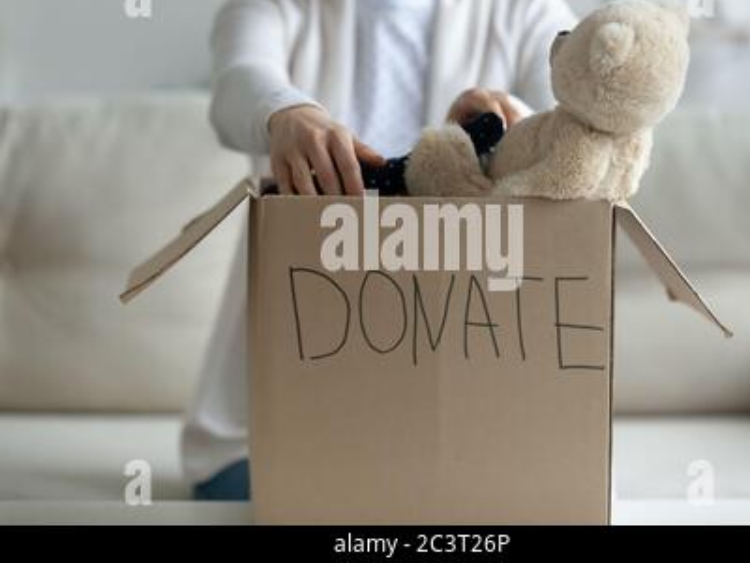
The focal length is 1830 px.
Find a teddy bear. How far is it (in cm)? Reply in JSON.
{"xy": [582, 119], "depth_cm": 159.9}
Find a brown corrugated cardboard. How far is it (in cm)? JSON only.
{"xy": [432, 368], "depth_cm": 157.3}
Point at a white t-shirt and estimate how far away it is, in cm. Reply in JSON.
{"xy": [392, 66], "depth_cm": 233.0}
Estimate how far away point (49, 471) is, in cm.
252.9
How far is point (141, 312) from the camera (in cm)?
295.1
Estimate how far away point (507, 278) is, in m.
1.565
